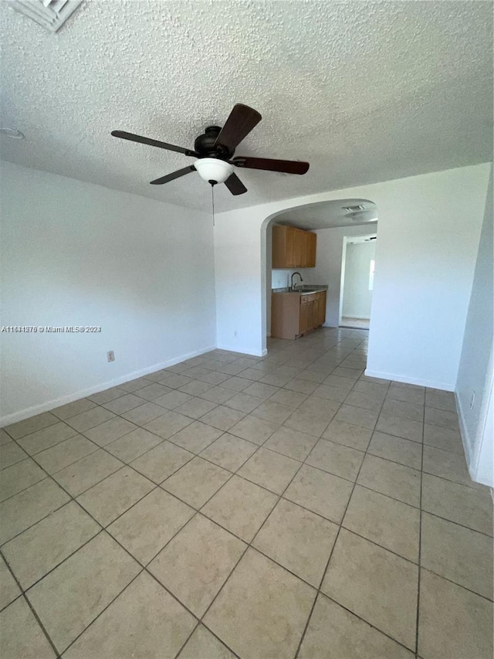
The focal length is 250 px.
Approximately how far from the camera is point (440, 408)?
246cm

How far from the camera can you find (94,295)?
2.78 m

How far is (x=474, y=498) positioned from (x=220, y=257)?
3.93 meters

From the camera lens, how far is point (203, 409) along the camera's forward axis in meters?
2.51

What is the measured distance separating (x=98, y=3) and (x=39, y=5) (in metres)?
0.22

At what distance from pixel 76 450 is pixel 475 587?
2490 mm

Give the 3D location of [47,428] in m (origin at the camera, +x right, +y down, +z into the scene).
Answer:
(-1.80, 0.89, 2.24)

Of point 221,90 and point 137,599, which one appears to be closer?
point 137,599

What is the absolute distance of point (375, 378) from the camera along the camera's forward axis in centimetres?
315

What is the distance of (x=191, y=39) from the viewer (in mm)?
1057

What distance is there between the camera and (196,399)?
2.71m

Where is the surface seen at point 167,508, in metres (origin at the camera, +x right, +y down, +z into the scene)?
(-0.47, 1.05, 1.45)

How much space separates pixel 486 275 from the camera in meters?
2.01

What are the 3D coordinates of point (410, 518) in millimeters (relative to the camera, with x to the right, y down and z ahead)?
(901, 1044, 1369)

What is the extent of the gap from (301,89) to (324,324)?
527 centimetres

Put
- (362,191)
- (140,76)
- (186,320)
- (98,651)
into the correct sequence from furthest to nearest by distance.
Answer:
(186,320)
(362,191)
(140,76)
(98,651)

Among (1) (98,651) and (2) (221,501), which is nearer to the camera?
(1) (98,651)

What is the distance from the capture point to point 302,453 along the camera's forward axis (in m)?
1.87

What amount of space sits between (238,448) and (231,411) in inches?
21.9

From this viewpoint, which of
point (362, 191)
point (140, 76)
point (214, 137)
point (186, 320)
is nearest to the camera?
point (140, 76)

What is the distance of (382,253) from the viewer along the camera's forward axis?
9.59 feet

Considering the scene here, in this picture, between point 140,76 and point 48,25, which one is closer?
point 48,25

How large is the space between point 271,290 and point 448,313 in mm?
3048
